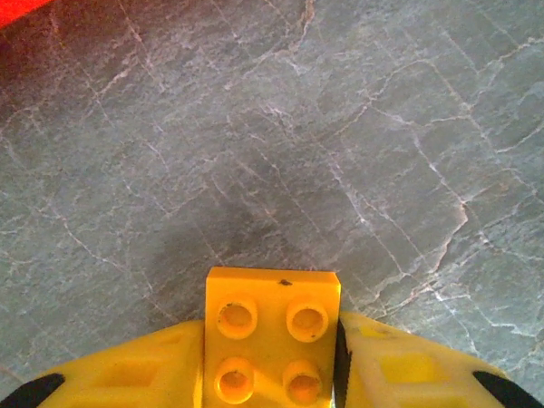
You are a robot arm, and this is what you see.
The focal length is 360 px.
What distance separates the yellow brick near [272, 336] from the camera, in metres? 0.083 m.
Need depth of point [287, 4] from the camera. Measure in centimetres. 8.4 cm.
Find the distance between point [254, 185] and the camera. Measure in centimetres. 9.0 cm.
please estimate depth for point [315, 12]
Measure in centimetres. 8.4 cm.
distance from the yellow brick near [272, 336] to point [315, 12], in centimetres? 7.7 cm.
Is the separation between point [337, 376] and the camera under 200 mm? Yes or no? Yes.
